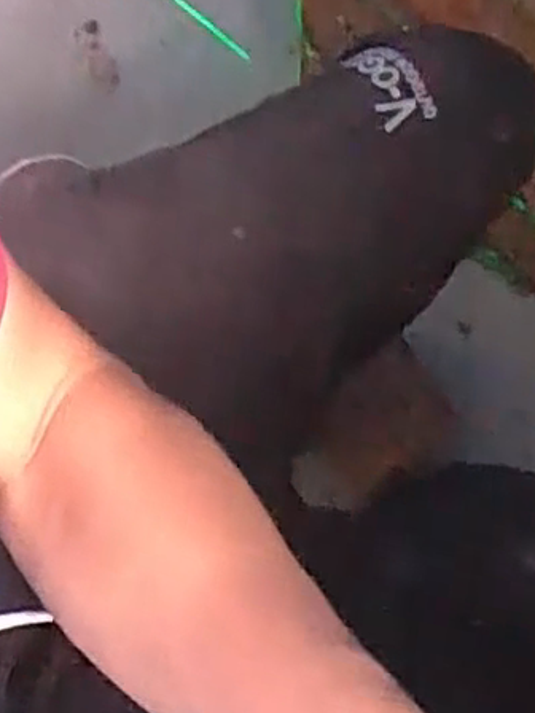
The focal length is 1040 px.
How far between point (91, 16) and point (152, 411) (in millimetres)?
794

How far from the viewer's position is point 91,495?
363mm

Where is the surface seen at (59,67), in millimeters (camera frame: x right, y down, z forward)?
(-220, -304, 1098)

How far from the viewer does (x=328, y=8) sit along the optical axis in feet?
2.846

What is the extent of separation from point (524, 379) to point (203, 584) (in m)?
0.696

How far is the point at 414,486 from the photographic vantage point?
0.545 meters

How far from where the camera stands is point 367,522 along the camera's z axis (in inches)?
21.50

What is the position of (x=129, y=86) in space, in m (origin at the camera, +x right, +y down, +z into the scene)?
(-0.143, -0.278, 1.076)

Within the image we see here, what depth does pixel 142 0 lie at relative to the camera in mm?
1075

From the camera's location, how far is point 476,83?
577 mm

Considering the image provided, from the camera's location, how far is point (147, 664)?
34.8cm

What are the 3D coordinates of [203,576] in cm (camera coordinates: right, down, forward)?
(-2.1, 7.1, 33.0)

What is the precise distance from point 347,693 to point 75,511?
12.2 centimetres

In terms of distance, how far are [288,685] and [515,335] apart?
0.699 meters

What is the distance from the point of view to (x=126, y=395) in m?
0.390

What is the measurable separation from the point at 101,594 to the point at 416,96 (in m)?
0.317

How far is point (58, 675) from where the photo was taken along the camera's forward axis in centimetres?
49.2
